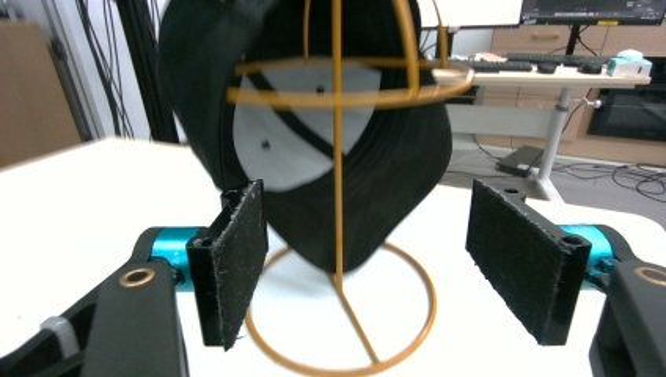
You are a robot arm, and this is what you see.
Point to the cap. Write missing for anything that's not in the picture.
Answer: [314, 142]
